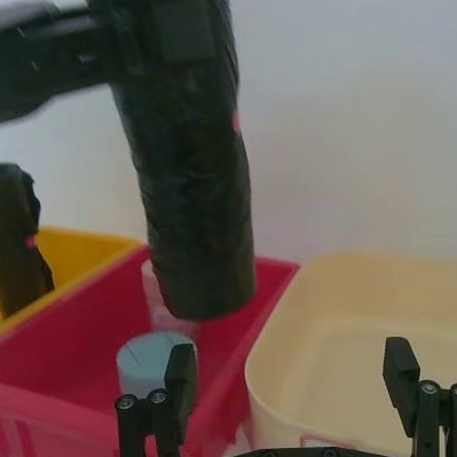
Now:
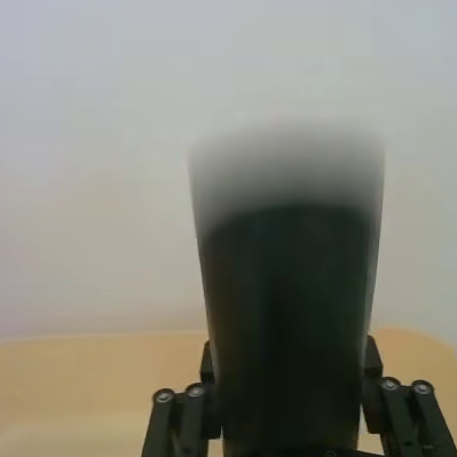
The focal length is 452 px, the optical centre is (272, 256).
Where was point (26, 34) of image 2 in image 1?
[414, 52]
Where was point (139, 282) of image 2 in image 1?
[440, 234]
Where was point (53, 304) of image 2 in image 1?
[372, 243]
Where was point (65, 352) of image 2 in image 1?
[393, 268]
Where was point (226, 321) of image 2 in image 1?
on the gripper
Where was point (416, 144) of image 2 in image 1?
out of view
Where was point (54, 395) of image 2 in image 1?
[375, 300]
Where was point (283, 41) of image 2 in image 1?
out of view
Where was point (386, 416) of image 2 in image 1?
on the gripper
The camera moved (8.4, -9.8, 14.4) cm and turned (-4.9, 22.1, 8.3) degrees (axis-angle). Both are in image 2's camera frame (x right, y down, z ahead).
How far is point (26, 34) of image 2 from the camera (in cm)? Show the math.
Same point in image 1: (414, 52)
Lens distortion: small
Without the rotation = (414, 52) rotated by (4.9, -22.1, -8.3) degrees = (204, 5)
Disparity in x = 204 − 26 = 178 px
Pixels from centre = 204 − 272 = -68 px
Depth = (focal length × move right − pixels from centre × move ahead) / disparity = (452 × 8.4 − (-68) × 14.4) / 178 = (3796.8 − (-979.2)) / 178 = 4776 / 178 = 26.8 cm
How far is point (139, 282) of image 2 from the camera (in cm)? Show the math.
Same point in image 1: (440, 234)
Lens distortion: small
Without the rotation = (440, 234) rotated by (4.9, -22.1, -8.3) degrees = (252, 187)
Disparity in x = 252 − 139 = 113 px
Pixels from centre = 252 − 272 = -20 px
Depth = (focal length × move right − pixels from centre × move ahead) / disparity = (452 × 8.4 − (-20) × 14.4) / 113 = (3796.8 − (-288)) / 113 = 4084.8 / 113 = 36.1 cm
